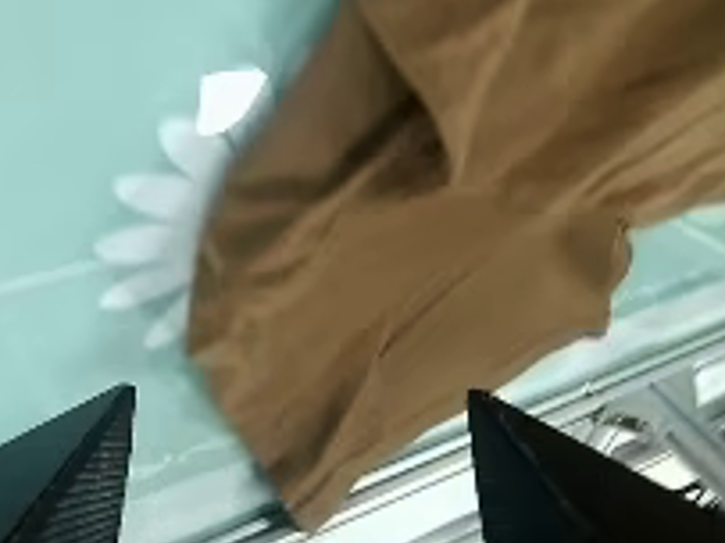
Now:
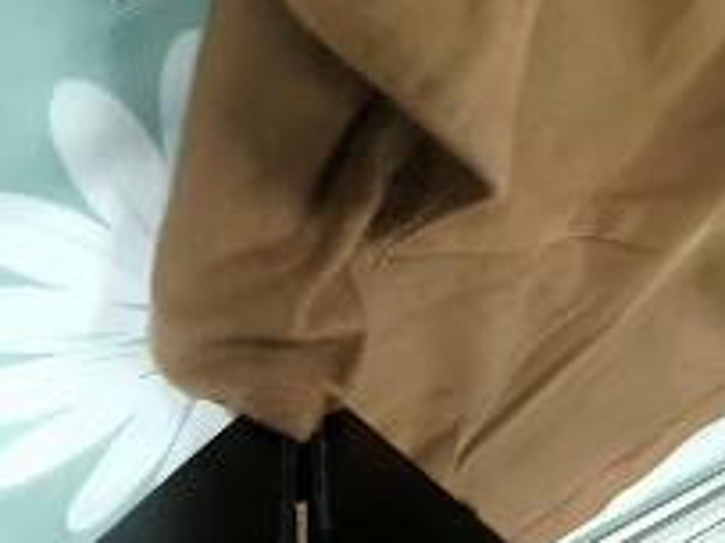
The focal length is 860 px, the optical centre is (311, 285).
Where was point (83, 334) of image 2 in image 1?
[188, 214]
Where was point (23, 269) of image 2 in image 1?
[169, 167]
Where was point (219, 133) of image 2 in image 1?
[301, 102]
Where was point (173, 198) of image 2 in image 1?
[263, 136]
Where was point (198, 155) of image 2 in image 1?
[286, 113]
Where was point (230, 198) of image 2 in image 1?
[297, 141]
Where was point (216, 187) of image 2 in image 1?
[291, 134]
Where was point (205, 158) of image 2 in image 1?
[289, 116]
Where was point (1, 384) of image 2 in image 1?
[133, 238]
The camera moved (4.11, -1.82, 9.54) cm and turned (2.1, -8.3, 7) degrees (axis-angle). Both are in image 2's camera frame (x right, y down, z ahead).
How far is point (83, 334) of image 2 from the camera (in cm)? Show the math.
Match in image 1: (188, 214)
Lens distortion: small
Without the rotation = (188, 214) rotated by (-2.1, 8.3, -7) degrees = (308, 254)
Disparity in x = 308 - 83 = 225 px
Pixels from centre = 308 - 311 = -3 px
Depth = (focal length * move right - pixels from centre * move ahead) / disparity = (860 * 4.11 - (-3) * 9.54) / 225 = (3534.6 - (-28.62)) / 225 = 3563.22 / 225 = 15.8 cm
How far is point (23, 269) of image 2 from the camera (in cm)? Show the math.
Match in image 1: (169, 167)
Lens distortion: small
Without the rotation = (169, 167) rotated by (-2.1, 8.3, -7) degrees = (284, 211)
Disparity in x = 284 - 23 = 261 px
Pixels from centre = 284 - 311 = -27 px
Depth = (focal length * move right - pixels from centre * move ahead) / disparity = (860 * 4.11 - (-27) * 9.54) / 261 = (3534.6 - (-257.58)) / 261 = 3792.18 / 261 = 14.5 cm
